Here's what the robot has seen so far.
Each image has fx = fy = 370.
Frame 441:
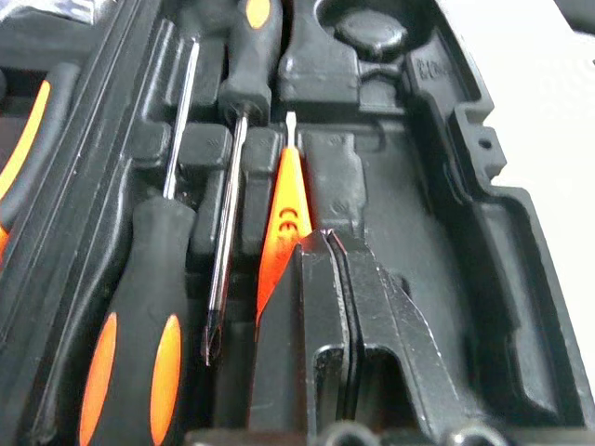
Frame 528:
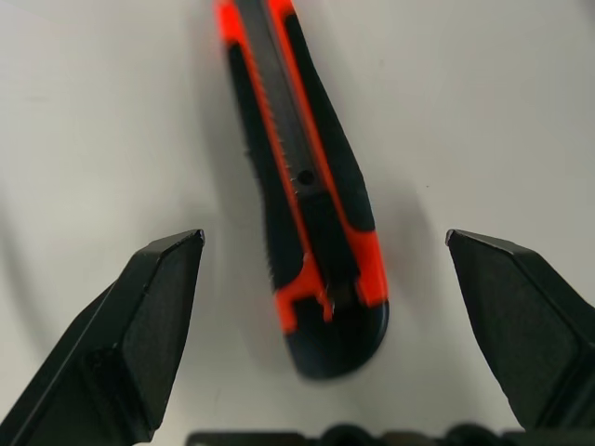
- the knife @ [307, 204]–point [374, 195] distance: 2.8 centimeters.
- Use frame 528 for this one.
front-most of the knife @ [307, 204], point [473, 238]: Point [473, 238].
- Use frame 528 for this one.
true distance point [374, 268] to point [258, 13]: 9.6 centimeters.
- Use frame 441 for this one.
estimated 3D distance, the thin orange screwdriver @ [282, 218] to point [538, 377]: 8.1 centimeters.
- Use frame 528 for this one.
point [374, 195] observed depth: 12.9 centimeters.
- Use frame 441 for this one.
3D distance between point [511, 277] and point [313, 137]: 7.8 centimeters.
